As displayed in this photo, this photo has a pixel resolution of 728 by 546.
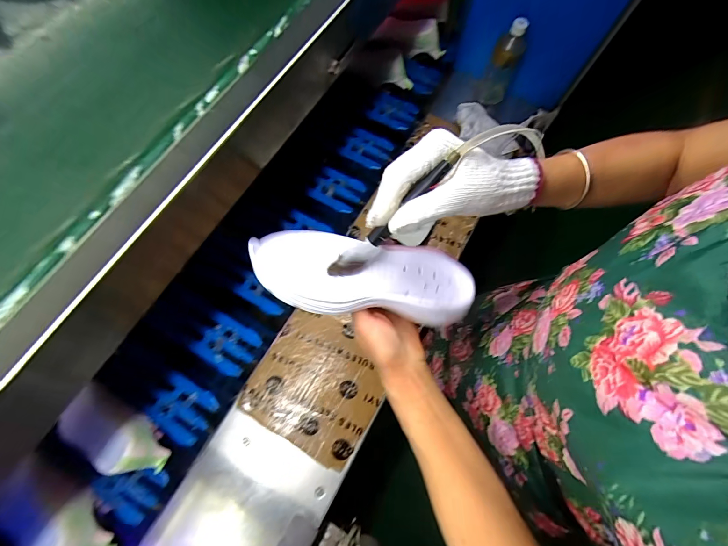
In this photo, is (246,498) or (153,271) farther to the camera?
(246,498)

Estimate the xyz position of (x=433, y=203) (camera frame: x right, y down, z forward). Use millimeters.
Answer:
(61, -61, 284)

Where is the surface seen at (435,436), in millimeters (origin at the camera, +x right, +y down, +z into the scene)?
(69, 158, 313)

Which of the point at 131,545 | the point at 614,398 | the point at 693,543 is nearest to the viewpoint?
the point at 693,543

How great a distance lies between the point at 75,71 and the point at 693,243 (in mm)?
533

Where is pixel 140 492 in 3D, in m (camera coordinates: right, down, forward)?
(-0.384, 0.378, 0.556)

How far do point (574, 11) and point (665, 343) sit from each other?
668 millimetres

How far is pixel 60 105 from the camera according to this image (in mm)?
321

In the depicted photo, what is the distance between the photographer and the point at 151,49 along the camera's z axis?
351 mm

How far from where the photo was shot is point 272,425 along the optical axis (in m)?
0.57

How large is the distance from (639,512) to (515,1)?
2.136 ft

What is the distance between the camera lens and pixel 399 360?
1.099 ft

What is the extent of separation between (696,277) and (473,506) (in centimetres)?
24.7

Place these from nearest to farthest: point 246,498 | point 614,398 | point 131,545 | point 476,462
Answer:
point 614,398, point 476,462, point 131,545, point 246,498

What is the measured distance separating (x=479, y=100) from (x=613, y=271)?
0.65m

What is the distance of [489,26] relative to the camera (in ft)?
1.80

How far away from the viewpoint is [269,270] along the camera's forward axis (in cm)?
30.6

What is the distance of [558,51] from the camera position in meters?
0.61

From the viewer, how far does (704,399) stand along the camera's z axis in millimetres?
148

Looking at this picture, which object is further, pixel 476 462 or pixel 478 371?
pixel 478 371

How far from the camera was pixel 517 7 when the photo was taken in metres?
0.52

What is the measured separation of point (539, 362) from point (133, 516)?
2.272 feet

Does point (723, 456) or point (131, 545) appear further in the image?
point (131, 545)
